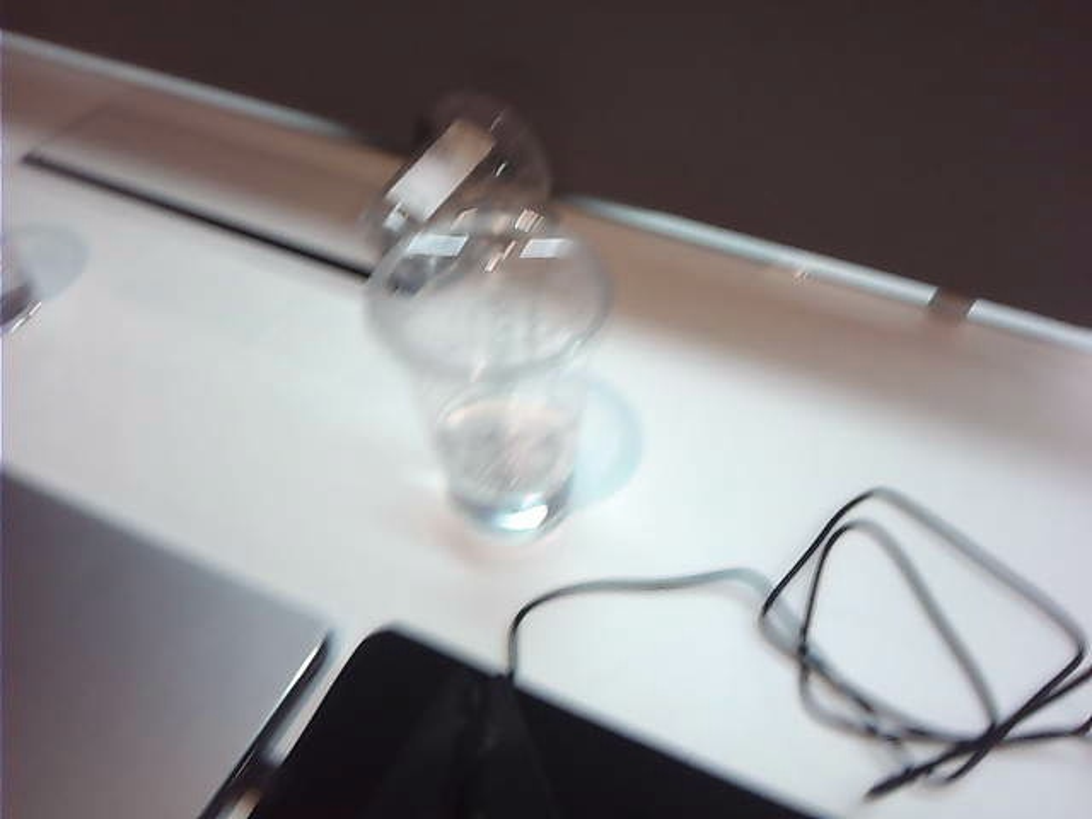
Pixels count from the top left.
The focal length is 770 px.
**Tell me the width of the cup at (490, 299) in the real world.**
roughly 77 millimetres

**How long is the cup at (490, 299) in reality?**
roughly 135 millimetres

